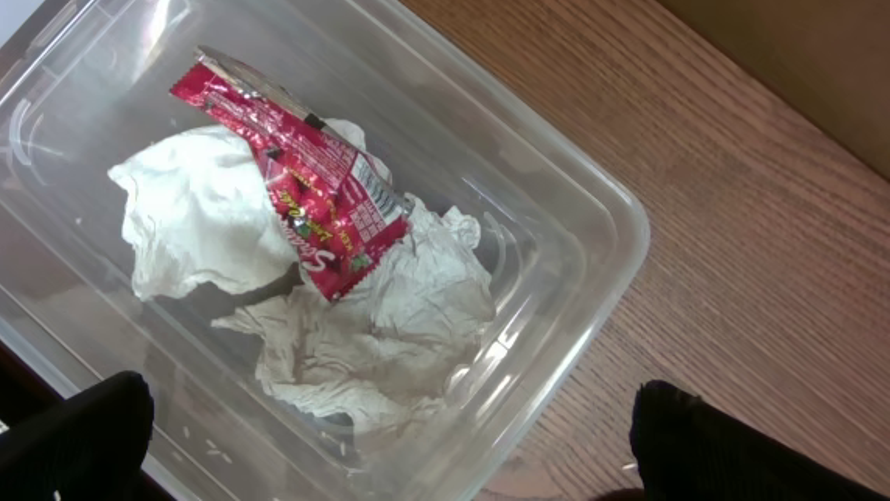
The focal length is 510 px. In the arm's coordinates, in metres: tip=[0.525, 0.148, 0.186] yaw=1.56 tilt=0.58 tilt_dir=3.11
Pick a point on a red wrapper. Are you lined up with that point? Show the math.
Red wrapper: pixel (338, 206)
Going straight down, the gripper lands at: (386, 328)
Gap right in the picture ≈ -0.025 m
Gap up in the picture ≈ 0.061 m
Picture right, in the arm's axes = (cos(yaw), sin(yaw)) = (cos(1.56), sin(1.56)) = (0.011, 1.000)
Picture up, in the arm's axes = (-sin(yaw), cos(yaw)) = (-1.000, 0.011)
Move = gap right · picture right + gap up · picture up = -0.025 · (0.011, 1.000) + 0.061 · (-1.000, 0.011) = (-0.061, -0.024) m
New position = tip + move = (0.525, 0.148) + (-0.061, -0.024) = (0.464, 0.124) m
Distance to move = √((-0.061)² + (-0.024)²) = 0.066 m
Lined up (within 0.02 m)? 0.066 ≥ 0.02, so no
